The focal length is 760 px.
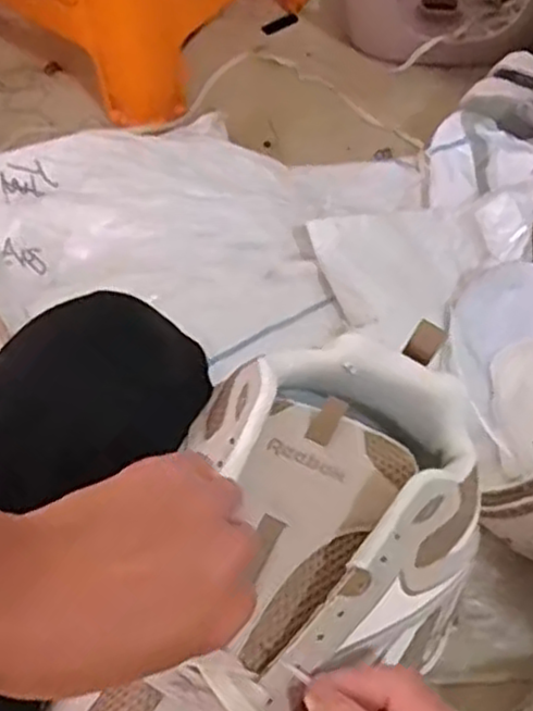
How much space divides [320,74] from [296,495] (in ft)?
2.699

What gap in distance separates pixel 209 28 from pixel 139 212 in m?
0.441

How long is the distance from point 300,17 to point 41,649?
101.7 centimetres

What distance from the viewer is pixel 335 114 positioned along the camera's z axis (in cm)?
102.4

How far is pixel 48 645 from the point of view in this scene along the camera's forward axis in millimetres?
219

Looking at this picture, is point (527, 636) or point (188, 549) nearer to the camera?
point (188, 549)

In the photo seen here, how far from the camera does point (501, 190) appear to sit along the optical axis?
82.6cm

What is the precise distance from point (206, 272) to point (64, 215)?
152mm

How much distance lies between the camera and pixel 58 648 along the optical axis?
0.221 m

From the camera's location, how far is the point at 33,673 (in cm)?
21.8

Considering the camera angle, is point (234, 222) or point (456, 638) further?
point (234, 222)

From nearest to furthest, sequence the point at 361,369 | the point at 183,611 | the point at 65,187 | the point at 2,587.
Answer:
the point at 2,587
the point at 183,611
the point at 361,369
the point at 65,187

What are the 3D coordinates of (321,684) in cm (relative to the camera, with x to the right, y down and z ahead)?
(2.2, 13.0, 29.6)

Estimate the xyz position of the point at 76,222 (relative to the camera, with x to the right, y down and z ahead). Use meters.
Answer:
(-0.185, -0.130, 0.767)

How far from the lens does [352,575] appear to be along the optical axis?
1.007 feet

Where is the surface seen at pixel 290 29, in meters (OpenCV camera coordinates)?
(0.035, -0.444, 1.061)

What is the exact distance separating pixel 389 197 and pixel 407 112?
207 millimetres

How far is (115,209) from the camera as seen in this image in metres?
0.771

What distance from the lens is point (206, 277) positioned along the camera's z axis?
2.439ft

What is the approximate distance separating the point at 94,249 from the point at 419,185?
38.5 cm

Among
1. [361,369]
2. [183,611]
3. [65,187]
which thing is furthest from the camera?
[65,187]

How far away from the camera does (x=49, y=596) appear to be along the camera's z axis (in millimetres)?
222
